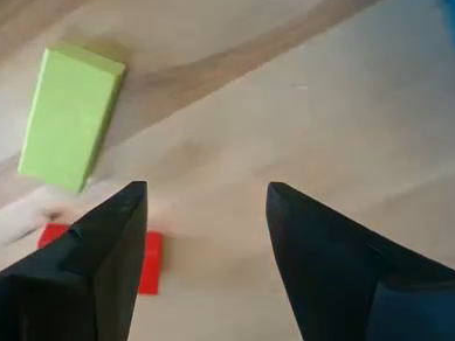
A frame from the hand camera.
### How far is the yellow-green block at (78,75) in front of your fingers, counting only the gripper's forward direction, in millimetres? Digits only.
47

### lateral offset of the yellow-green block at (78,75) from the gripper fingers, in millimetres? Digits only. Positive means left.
48

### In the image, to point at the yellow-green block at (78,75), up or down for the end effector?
up

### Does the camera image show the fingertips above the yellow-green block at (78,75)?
no

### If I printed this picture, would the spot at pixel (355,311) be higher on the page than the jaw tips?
no

